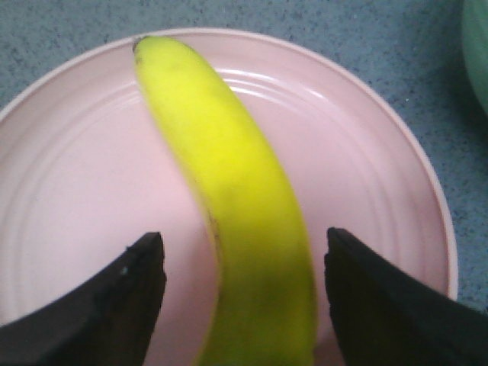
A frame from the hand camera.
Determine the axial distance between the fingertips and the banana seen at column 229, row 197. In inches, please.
1.0 inches

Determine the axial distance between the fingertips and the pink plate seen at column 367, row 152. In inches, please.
3.2 inches

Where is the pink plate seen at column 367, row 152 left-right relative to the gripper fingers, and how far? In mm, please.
63 millimeters to the right

